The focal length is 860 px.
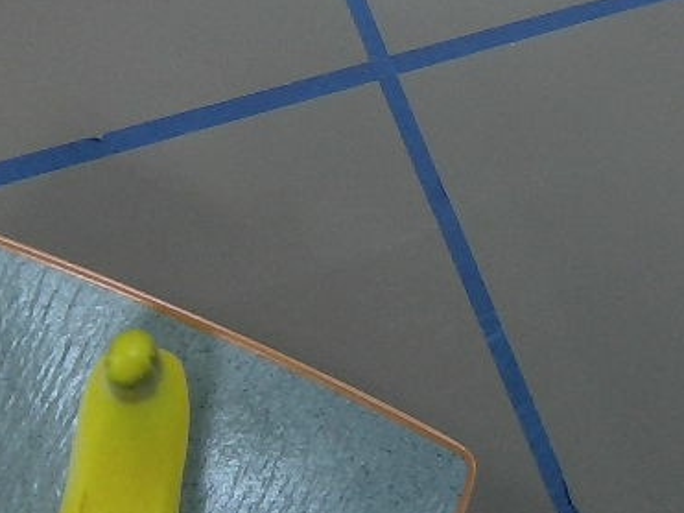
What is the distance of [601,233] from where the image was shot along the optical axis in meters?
0.413

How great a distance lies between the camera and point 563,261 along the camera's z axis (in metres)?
0.406

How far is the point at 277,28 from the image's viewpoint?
40.2 cm

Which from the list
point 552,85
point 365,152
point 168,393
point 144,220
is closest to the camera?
point 168,393

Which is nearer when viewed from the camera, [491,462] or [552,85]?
[491,462]

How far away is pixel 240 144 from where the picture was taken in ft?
1.271

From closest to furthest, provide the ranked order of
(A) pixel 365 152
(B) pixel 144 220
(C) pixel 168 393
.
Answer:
(C) pixel 168 393
(B) pixel 144 220
(A) pixel 365 152

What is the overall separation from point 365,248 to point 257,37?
111 millimetres

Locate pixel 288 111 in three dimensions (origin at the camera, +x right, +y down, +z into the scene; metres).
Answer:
(-0.025, -0.067, 0.395)

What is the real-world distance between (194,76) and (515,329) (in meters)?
0.187

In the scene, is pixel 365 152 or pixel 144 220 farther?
pixel 365 152

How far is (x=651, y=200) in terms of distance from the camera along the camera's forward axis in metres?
0.423

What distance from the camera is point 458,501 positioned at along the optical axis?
30.9 centimetres

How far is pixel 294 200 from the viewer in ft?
1.270

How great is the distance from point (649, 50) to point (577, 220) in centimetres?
10.8

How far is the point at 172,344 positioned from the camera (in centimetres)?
30.3

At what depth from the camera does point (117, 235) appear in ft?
1.210

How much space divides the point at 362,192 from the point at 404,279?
0.044 meters

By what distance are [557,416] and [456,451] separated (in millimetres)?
97

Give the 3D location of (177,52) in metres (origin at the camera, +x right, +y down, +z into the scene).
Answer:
(-0.074, -0.093, 0.390)

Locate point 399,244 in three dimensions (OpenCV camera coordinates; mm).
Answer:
(26, -6, 392)

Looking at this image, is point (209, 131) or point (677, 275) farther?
point (677, 275)

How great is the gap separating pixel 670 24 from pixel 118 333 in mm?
331
